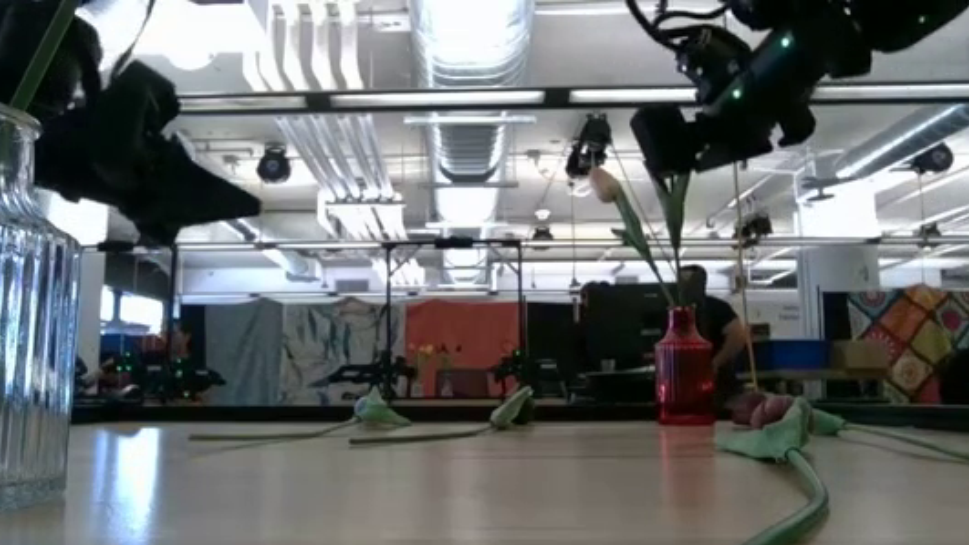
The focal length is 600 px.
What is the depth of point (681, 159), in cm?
54.2
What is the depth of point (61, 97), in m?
0.464
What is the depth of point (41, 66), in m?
0.434
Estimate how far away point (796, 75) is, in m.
0.473
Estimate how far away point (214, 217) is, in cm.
47.7
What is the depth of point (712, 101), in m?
0.546
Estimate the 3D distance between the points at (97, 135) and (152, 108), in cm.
4.5
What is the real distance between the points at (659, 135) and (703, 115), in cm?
6.4
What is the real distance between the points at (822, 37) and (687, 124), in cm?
11.8
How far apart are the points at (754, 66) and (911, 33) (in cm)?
10.8
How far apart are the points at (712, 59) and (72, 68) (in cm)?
53.5
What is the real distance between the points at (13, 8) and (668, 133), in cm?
52.8
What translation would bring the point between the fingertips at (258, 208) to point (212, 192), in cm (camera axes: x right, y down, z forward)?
-2.9, -0.9, -2.1
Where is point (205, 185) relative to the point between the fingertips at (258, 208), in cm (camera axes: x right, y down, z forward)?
-3.4, -1.4, -2.2
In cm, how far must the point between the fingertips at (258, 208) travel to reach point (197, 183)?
4.8
